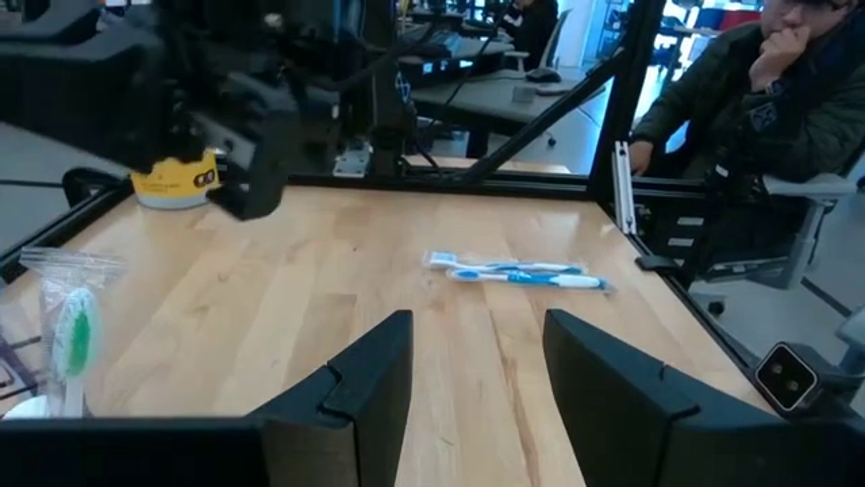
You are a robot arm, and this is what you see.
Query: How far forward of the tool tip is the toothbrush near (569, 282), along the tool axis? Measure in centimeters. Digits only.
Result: 36.9
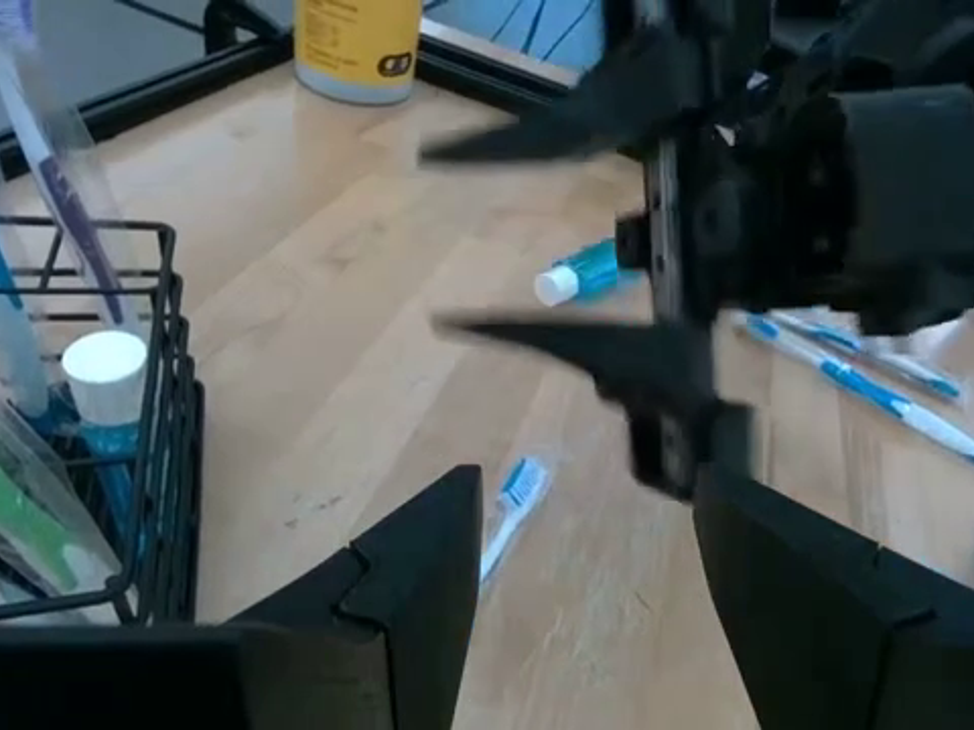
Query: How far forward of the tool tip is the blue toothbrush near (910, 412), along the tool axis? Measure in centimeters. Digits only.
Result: 30.2
